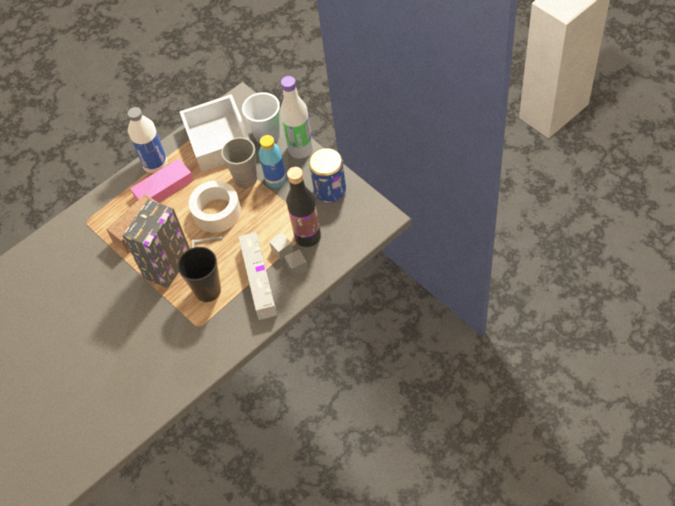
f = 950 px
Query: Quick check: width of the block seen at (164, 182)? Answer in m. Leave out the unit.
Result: 0.06
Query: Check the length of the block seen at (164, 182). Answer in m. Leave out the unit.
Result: 0.14
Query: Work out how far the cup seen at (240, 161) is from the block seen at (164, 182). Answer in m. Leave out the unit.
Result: 0.18
